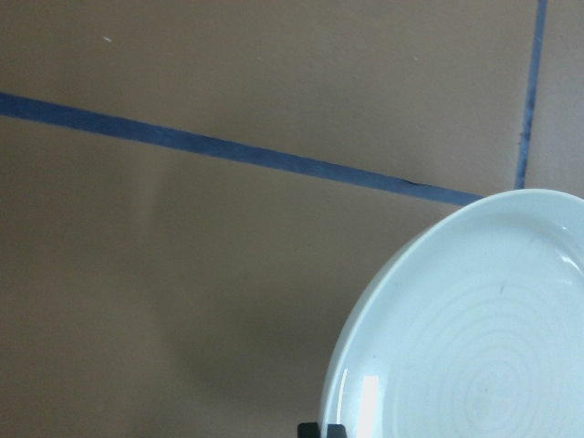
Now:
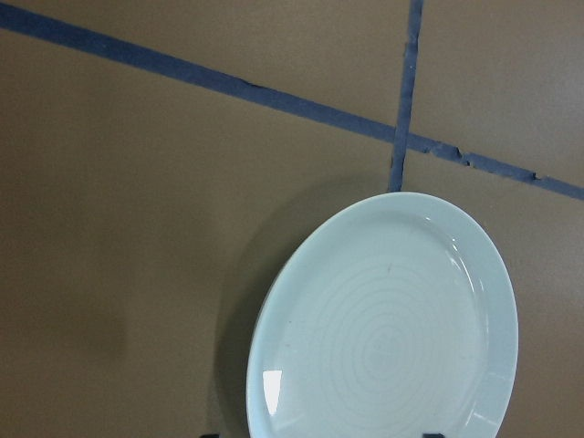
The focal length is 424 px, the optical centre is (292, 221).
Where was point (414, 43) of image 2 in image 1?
out of view
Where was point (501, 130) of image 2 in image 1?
out of view
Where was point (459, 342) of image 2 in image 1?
out of view
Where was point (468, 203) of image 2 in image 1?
out of view
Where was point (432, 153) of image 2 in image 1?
out of view
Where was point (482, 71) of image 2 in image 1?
out of view
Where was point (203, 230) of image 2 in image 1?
hidden
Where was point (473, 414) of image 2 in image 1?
out of view
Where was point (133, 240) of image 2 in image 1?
hidden
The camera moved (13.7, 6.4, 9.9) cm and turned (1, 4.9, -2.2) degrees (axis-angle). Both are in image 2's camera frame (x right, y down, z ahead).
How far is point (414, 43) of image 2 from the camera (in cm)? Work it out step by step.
Same point in image 1: out of view, so can't triangulate
Depth by eye ≈ 25.9 cm
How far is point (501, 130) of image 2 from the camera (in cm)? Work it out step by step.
Same point in image 1: out of view, so can't triangulate
Depth by eye ≈ 29.6 cm
